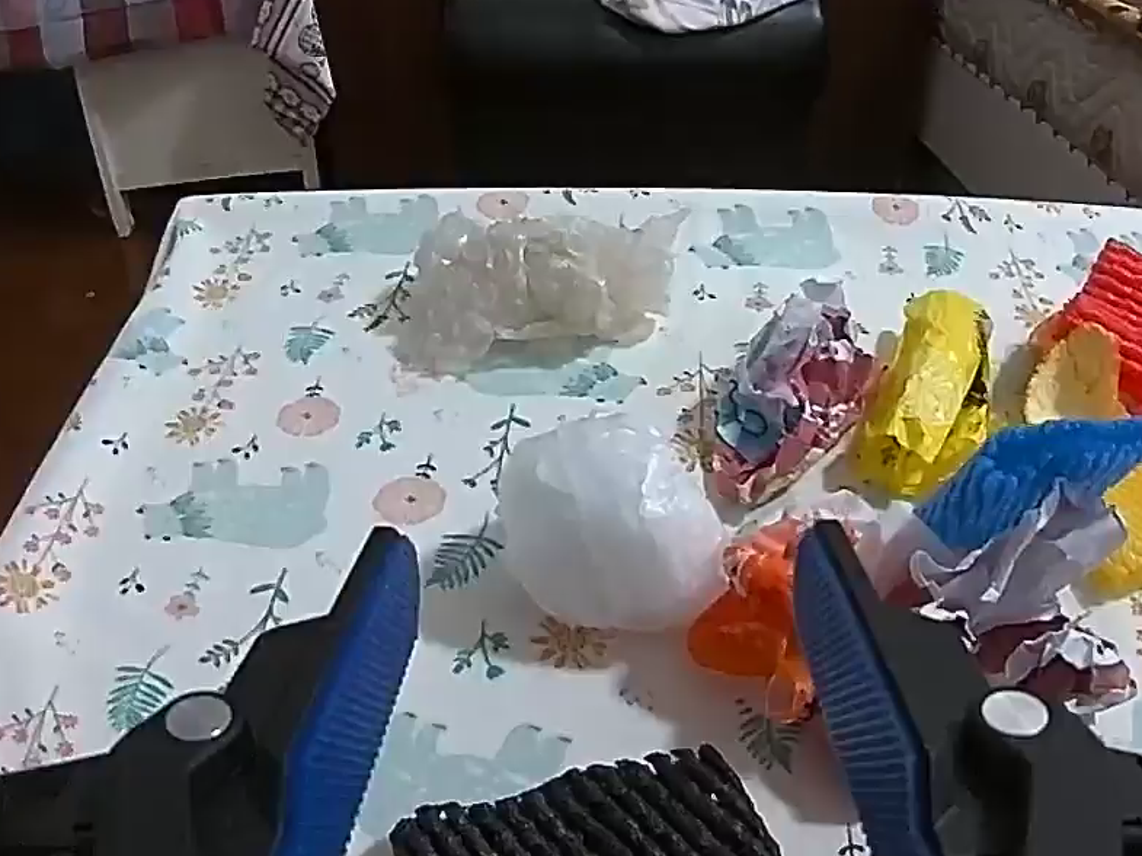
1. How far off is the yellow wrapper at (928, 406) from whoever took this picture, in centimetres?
28.4 cm
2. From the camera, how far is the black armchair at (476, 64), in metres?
1.185 m
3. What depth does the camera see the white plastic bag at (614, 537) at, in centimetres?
21.8 cm
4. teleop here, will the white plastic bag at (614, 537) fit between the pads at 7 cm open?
yep
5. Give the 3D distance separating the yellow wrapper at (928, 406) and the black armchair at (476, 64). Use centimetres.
101.9 cm
